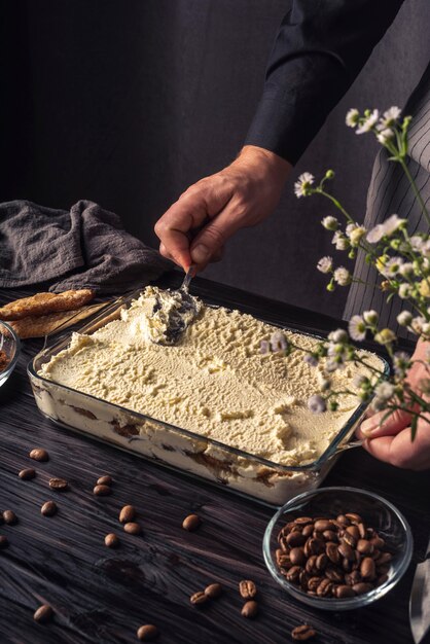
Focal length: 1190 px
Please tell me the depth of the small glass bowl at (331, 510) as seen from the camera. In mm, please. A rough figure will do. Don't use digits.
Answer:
Eight hundred ninety-two millimetres
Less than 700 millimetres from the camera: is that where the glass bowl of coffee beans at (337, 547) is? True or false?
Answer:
False
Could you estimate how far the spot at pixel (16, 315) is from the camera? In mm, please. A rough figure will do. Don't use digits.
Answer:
One thousand one hundred seventy-four millimetres
